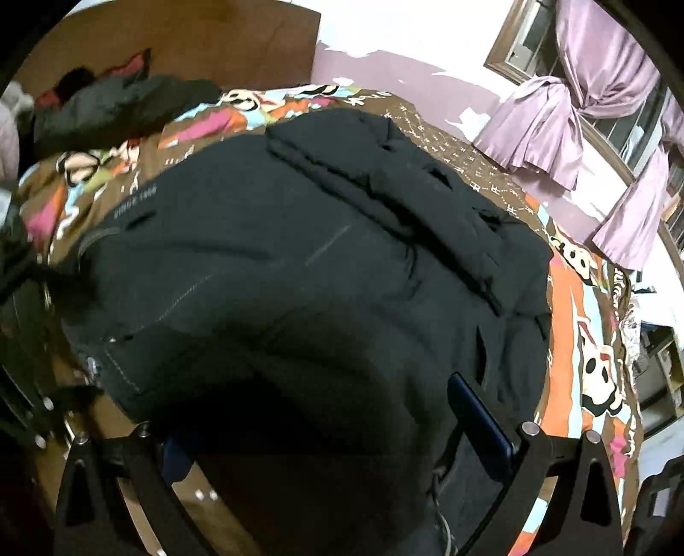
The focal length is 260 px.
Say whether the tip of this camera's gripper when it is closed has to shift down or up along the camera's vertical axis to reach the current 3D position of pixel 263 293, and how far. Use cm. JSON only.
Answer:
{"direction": "up", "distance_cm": 3.9}

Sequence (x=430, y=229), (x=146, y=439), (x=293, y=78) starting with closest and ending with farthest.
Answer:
(x=146, y=439) < (x=430, y=229) < (x=293, y=78)

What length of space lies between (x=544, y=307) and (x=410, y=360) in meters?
0.228

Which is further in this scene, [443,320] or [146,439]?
[443,320]

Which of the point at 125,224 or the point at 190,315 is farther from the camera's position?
the point at 125,224

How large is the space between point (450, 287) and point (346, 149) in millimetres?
225

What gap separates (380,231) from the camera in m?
0.286

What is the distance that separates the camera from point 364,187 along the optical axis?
0.957 ft

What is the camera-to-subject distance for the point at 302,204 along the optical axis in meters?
0.259

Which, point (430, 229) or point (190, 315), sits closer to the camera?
point (190, 315)

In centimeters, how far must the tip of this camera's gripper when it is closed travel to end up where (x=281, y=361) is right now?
3.9

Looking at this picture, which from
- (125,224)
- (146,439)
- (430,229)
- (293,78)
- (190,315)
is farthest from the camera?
(293,78)

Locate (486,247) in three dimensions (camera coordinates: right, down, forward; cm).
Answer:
(16.6, -5.6, 25.9)

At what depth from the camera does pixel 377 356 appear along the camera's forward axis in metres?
0.168

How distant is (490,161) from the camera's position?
3.065 feet

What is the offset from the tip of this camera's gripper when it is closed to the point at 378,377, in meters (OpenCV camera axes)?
(0.023, 0.014, 0.028)

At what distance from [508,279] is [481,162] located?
33.23 inches

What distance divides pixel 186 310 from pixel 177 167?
20.5 centimetres

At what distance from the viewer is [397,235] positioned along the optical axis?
289 mm

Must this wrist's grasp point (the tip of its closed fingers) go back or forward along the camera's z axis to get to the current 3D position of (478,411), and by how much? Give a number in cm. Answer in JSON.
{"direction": "back", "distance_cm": 5.0}

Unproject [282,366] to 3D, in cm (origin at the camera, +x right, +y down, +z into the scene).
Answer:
(-3.2, 4.0, 14.5)

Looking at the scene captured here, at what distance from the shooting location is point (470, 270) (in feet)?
0.822

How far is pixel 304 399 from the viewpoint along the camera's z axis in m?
0.135

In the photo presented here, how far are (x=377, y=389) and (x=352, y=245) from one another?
0.478 ft

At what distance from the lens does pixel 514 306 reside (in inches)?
9.88

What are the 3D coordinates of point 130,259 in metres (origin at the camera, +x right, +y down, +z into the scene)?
(-0.160, -0.029, 0.154)

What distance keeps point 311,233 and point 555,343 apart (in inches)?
14.88
